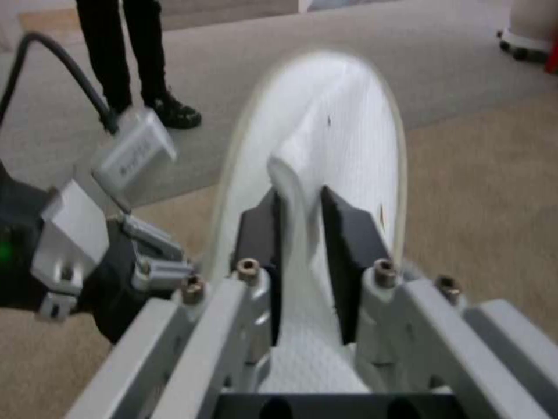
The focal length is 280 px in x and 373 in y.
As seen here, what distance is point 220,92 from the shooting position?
147.3cm

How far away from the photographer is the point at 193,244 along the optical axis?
75.3 centimetres

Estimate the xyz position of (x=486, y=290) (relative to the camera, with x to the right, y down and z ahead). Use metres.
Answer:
(0.453, 0.135, 0.602)

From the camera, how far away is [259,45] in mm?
2010

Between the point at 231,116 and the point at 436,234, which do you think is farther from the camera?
the point at 231,116

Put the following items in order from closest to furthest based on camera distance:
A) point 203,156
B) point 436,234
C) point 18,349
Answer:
point 18,349, point 436,234, point 203,156

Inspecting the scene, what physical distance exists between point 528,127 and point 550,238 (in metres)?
0.54

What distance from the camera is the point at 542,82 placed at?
130.9cm

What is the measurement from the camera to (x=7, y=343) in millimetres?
565

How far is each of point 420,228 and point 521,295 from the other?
0.753 feet

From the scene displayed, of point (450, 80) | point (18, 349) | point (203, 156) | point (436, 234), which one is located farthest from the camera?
point (450, 80)

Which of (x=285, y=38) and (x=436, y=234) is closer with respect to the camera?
(x=436, y=234)

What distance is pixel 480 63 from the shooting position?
1.53 m

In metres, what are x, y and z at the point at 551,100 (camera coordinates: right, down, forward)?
(1.165, -0.346, 1.177)

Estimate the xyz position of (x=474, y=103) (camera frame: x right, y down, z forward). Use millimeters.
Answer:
(855, -346, 1210)

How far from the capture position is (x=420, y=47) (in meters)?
1.78

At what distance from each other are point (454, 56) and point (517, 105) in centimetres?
56.3

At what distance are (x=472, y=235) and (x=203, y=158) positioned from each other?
87.9 centimetres

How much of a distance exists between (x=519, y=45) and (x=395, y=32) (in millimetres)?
758

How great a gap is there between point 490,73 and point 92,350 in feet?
6.12

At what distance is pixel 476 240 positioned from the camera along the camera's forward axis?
0.70m

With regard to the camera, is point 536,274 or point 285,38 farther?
point 285,38

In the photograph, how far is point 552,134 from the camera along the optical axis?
3.273 feet
